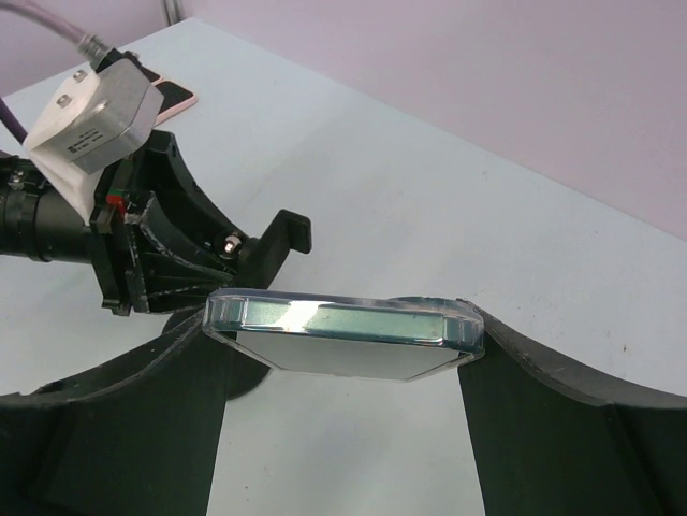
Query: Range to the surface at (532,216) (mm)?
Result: 599 mm
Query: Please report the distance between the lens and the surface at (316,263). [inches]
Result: 20.2 in
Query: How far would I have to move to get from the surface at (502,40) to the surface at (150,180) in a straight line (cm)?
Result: 51.0 cm
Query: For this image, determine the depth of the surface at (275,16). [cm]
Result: 74.1 cm
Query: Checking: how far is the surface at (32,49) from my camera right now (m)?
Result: 0.689 m
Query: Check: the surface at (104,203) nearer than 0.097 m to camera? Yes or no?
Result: no
